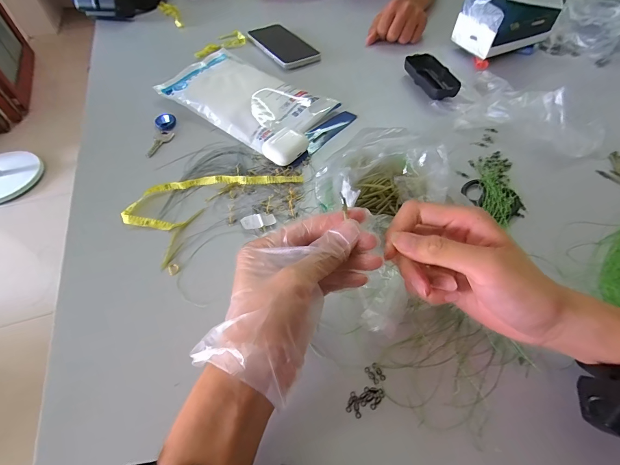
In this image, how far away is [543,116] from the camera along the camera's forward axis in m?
0.41

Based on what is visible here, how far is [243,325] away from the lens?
0.20 m

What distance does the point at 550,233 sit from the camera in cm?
35.6

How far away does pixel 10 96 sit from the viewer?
61.85 inches

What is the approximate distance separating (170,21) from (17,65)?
5.993 ft

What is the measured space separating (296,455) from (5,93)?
2.15m

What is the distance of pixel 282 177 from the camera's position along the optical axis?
39.2cm

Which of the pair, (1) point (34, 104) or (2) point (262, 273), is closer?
(2) point (262, 273)

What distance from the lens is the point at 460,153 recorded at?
1.387 ft

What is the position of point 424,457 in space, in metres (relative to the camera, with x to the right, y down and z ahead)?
(0.083, 0.164, 0.231)

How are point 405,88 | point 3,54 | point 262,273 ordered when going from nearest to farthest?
point 262,273, point 405,88, point 3,54

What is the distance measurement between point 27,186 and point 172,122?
1.42 metres

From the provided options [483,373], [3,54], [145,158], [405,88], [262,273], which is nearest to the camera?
[262,273]

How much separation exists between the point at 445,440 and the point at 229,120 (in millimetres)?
435

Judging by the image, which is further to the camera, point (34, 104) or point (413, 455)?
point (34, 104)

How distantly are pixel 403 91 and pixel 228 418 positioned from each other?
52.8 cm

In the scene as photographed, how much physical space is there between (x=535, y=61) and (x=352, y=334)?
63.8cm

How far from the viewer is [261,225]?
351mm

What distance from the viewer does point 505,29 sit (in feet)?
1.72

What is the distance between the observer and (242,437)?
7.53 inches

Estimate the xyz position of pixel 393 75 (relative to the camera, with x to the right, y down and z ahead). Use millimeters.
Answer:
(146, -276, 555)

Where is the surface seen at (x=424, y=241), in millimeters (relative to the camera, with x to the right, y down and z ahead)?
(83, 6, 229)

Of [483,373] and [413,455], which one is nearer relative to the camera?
[413,455]
